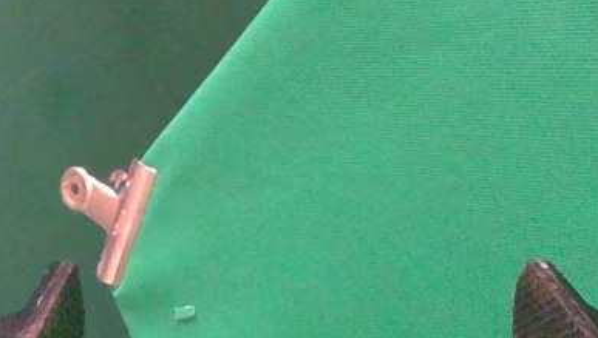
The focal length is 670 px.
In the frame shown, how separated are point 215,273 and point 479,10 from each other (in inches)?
7.02

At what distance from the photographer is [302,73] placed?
1.039 feet

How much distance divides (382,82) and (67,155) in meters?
0.237

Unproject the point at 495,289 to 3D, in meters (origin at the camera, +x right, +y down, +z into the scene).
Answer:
(0.074, 0.046, 0.255)

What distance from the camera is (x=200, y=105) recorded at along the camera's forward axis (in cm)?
35.7

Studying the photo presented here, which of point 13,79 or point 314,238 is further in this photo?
point 13,79

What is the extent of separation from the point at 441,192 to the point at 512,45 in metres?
0.060

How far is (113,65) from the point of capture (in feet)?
1.336

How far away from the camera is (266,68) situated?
33.0 centimetres

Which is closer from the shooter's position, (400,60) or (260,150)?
(400,60)

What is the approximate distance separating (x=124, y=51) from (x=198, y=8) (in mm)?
64

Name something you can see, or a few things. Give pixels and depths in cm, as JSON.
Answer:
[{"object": "small silver binder clip", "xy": [113, 213], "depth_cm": 39.9}]

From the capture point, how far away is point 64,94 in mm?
439

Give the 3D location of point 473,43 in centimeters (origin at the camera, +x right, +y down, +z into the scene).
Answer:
(6.6, -4.7, 26.6)

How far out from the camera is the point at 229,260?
34.1 centimetres

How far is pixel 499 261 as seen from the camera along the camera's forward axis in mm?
255

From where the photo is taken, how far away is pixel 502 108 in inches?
10.16

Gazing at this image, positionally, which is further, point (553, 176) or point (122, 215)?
point (122, 215)
